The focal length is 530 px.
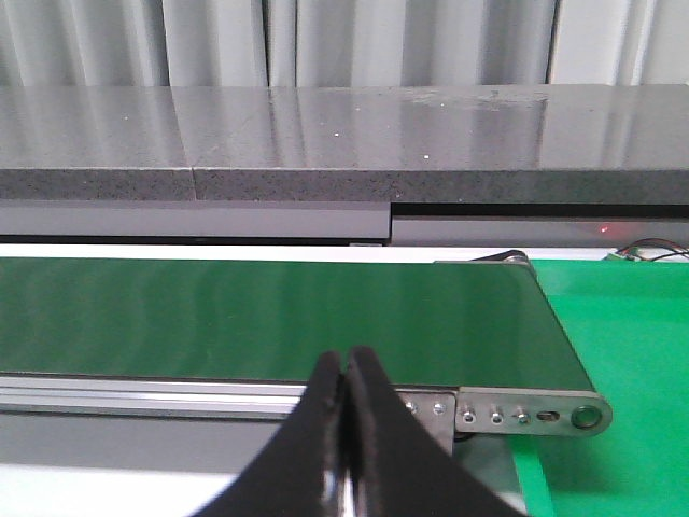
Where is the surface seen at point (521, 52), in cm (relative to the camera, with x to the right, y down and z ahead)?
(38.4, -41.2, 113.6)

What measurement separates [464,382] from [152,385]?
0.578ft

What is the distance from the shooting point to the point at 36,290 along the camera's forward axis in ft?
1.314

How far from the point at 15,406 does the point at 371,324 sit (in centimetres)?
22.0

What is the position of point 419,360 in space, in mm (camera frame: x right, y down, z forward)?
(46, 68, 314)

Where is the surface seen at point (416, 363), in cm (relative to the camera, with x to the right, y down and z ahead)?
(4.4, 6.9, 31.1)

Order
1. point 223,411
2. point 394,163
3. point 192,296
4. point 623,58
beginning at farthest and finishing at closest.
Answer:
point 623,58 > point 394,163 > point 192,296 > point 223,411

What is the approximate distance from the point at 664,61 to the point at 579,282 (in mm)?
860

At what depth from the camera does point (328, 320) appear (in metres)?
0.355

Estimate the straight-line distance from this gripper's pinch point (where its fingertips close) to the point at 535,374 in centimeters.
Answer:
21.6

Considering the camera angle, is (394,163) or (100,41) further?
(100,41)

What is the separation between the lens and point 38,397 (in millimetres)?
312

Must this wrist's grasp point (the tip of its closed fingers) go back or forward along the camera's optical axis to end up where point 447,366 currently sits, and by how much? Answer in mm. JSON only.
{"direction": "forward", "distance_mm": 192}

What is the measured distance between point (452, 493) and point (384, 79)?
3.845 ft

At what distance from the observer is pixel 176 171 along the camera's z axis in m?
0.584

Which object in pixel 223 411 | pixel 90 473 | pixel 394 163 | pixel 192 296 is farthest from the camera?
pixel 394 163

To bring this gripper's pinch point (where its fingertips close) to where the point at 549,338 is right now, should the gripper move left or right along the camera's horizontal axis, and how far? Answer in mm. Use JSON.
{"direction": "right", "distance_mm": 127}

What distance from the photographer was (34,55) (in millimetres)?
1184

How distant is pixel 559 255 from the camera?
1.951 ft

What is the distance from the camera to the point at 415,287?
15.47 inches

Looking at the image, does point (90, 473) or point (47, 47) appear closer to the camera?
point (90, 473)

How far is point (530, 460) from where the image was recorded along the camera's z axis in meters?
0.298

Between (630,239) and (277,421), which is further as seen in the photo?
(630,239)

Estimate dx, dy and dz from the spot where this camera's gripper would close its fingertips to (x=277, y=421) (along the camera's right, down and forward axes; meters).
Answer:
(-0.043, 0.078, 0.215)

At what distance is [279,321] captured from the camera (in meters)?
0.355

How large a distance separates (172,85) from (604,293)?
3.324 feet

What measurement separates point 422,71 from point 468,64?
10.0cm
